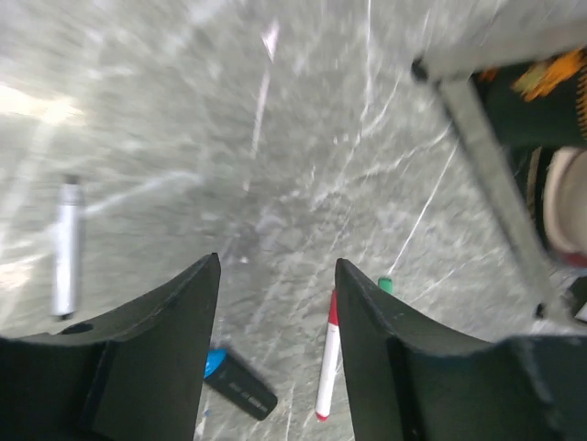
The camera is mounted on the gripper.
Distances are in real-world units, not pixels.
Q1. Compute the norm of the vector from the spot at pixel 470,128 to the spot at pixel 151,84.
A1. ~27.4cm.

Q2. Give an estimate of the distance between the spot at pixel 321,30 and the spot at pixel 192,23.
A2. ~9.9cm.

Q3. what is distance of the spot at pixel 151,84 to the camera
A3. ~22.5cm.

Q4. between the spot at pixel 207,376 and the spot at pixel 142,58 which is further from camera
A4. The spot at pixel 207,376.

